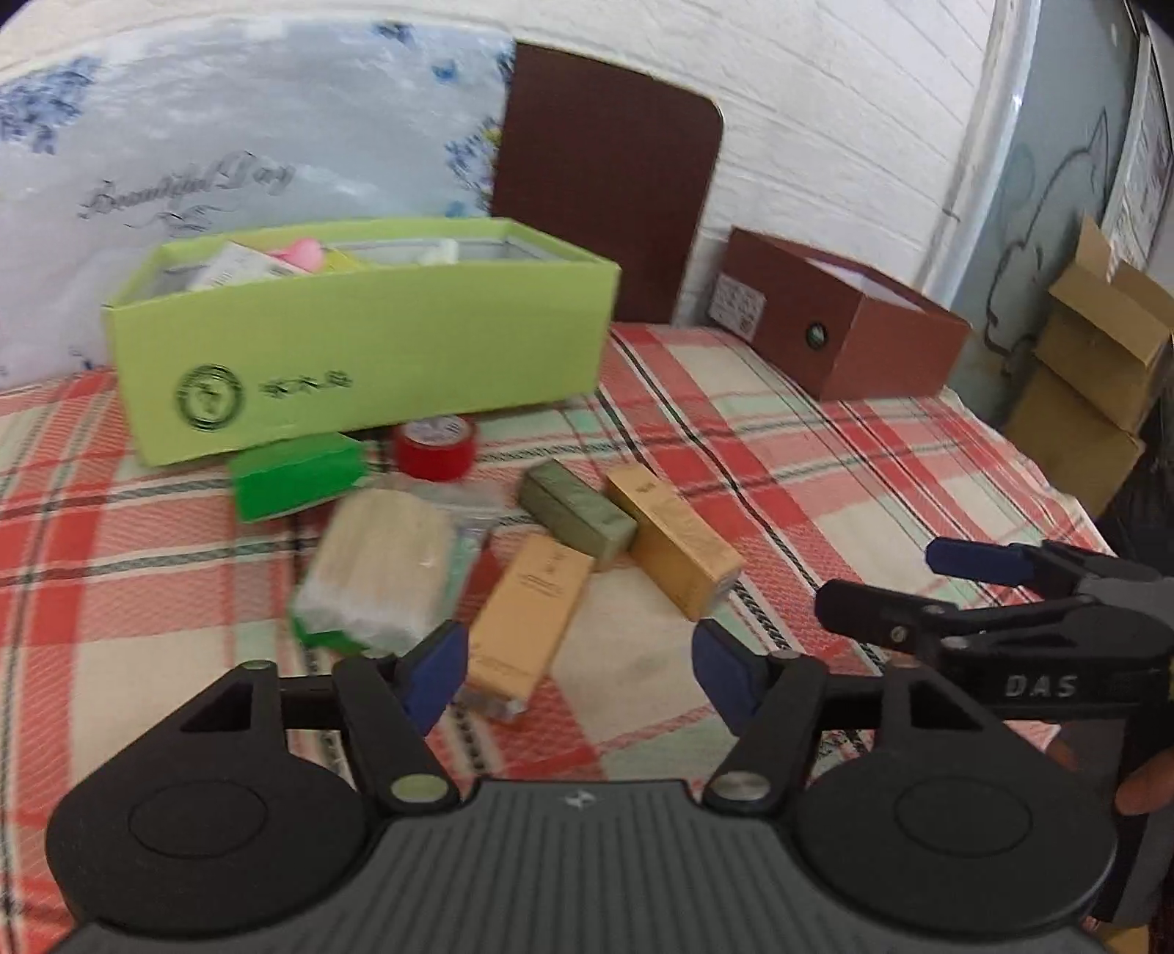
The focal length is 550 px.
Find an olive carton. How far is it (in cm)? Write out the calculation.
Location: (579, 517)
Edges: (523, 475), (626, 550)
Span in the image = √((626 − 523)² + (550 − 475)²) = 127 px
Physical span ≈ 6.3 cm
Distance from the camera = focal length × physical span / span in the image = 550 × 6.3 / 127 = 27.3 cm
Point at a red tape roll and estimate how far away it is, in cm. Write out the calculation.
Location: (436, 448)
Edges: (392, 449), (476, 449)
Span in the image = 476 − 392 = 84 px
Physical span ≈ 4.5 cm
Distance from the camera = focal length × physical span / span in the image = 550 × 4.5 / 84 = 29.5 cm
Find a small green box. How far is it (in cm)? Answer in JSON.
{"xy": [296, 478], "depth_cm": 20.4}
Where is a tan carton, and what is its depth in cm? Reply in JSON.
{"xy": [525, 616], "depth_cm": 20.0}
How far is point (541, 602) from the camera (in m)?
0.208
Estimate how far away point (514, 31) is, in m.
0.310
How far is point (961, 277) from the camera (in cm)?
68.4
